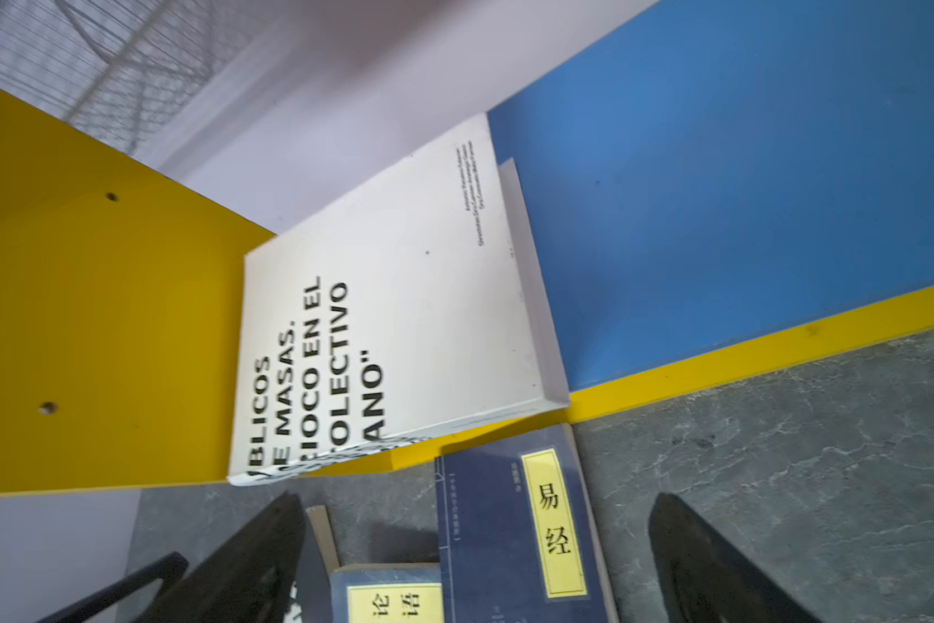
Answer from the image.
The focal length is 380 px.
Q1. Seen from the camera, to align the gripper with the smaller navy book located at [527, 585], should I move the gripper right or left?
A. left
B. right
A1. B

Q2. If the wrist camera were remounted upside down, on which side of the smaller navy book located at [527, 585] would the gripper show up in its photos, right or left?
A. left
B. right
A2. B

